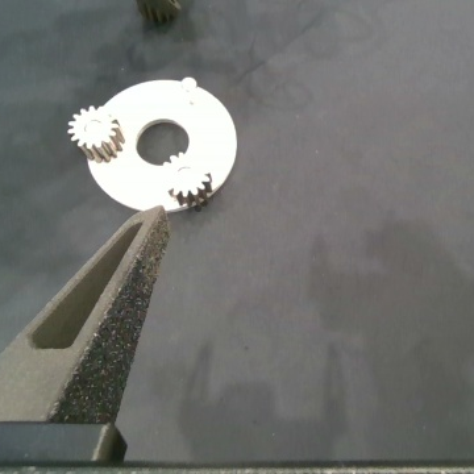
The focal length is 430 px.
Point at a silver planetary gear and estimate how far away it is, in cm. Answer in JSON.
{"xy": [94, 127], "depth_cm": 38.2}
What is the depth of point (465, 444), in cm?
35.0
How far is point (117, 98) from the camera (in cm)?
40.8
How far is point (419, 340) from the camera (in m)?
0.373
